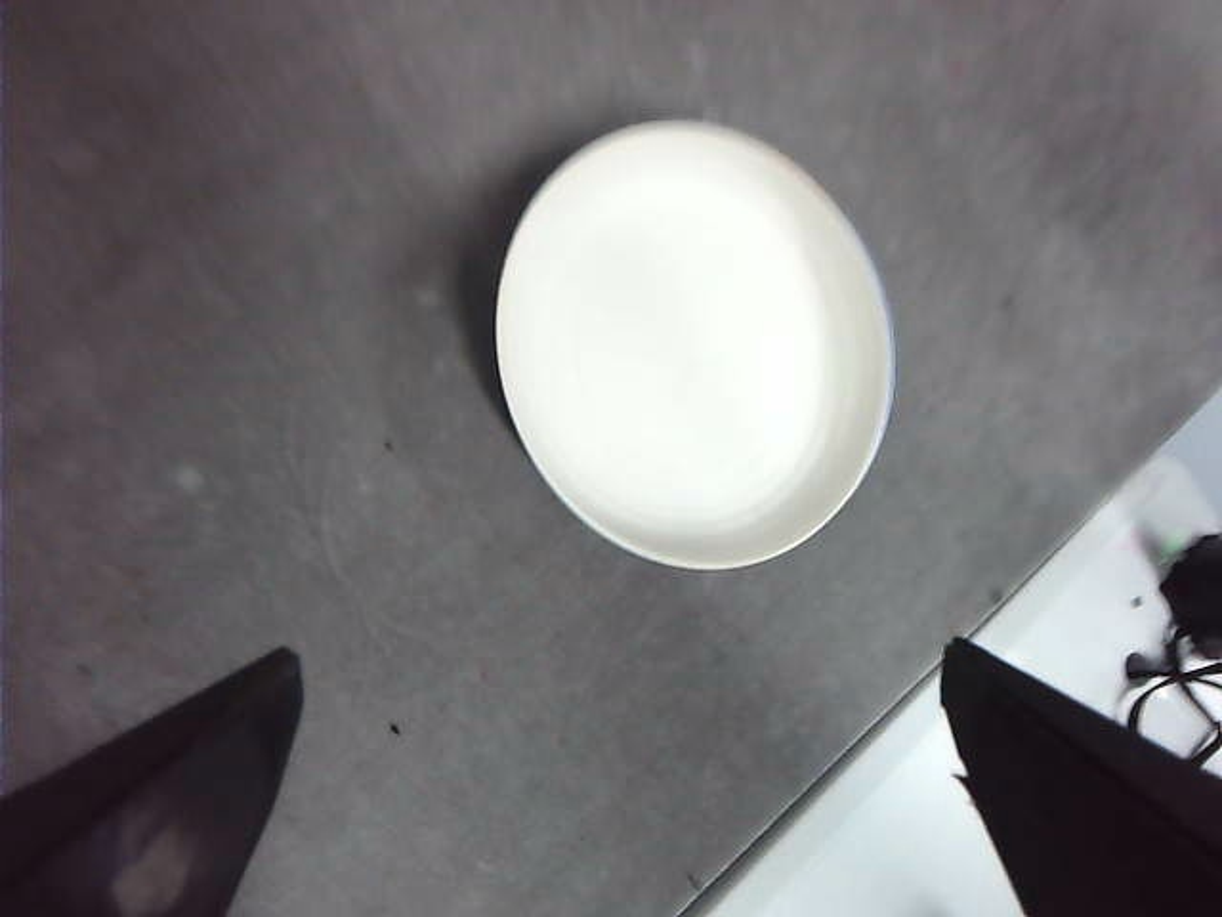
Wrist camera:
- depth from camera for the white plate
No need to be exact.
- 426 millimeters
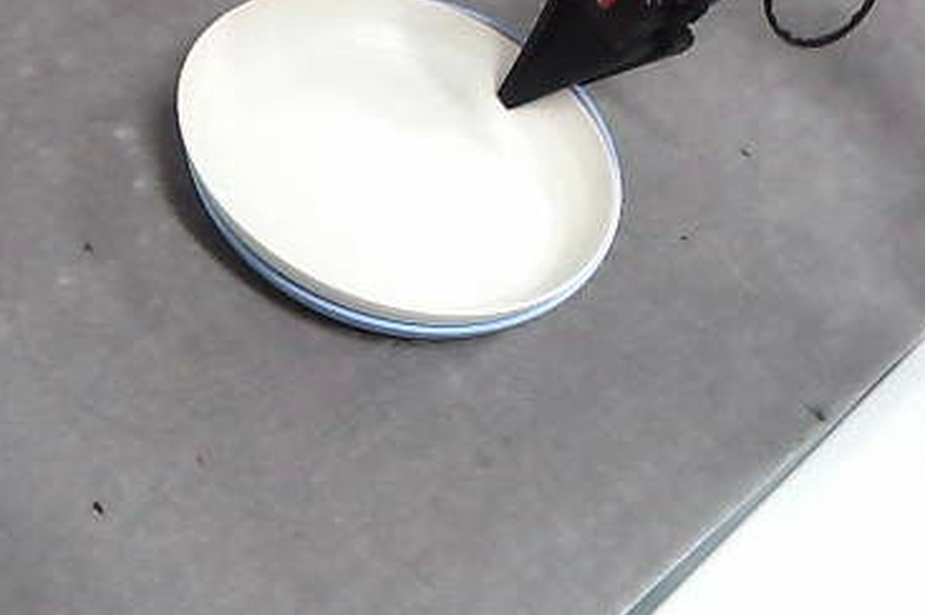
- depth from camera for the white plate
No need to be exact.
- 534 millimeters
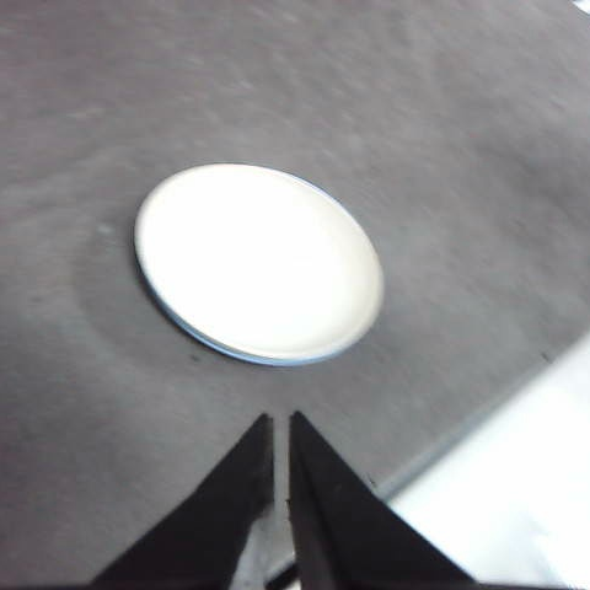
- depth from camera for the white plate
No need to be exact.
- 483 millimeters
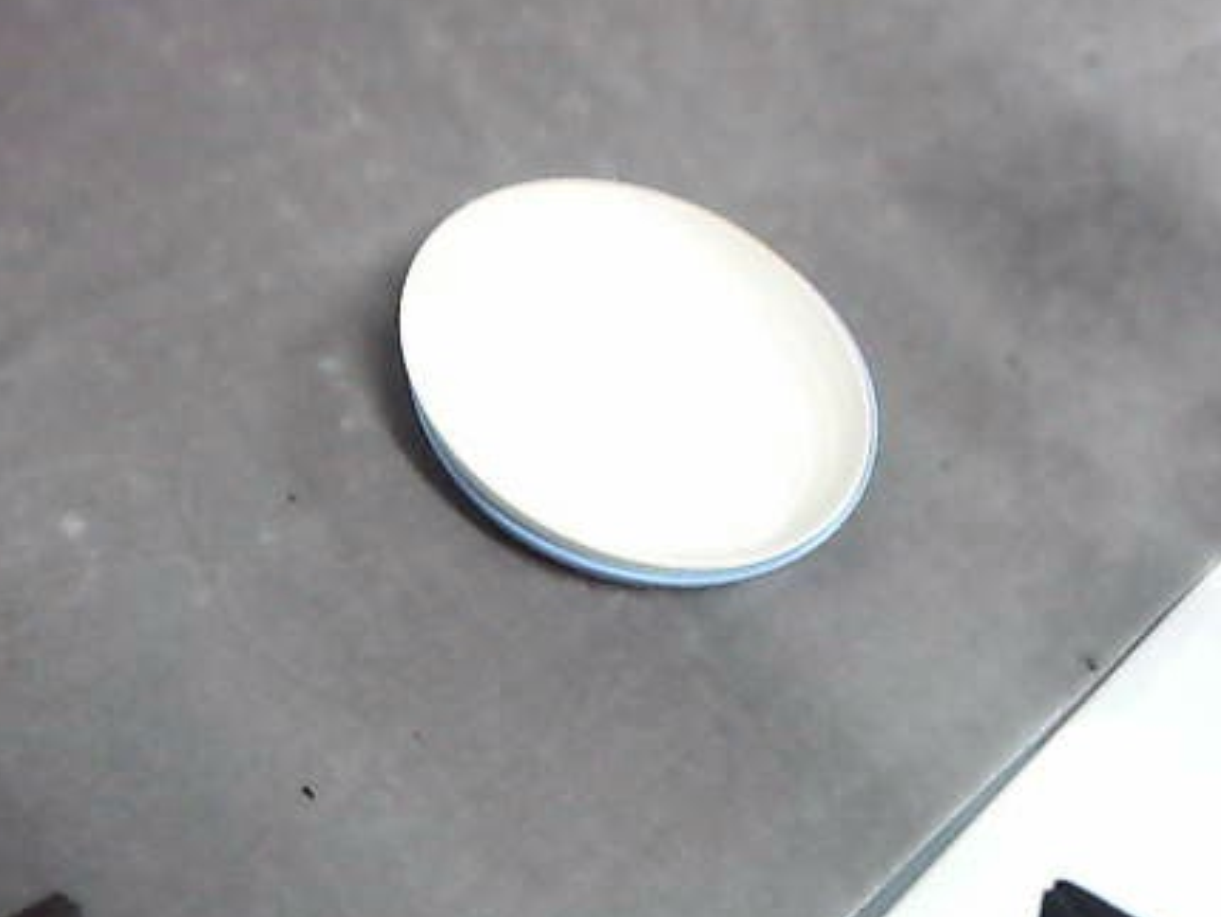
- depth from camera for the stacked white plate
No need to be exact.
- 555 millimeters
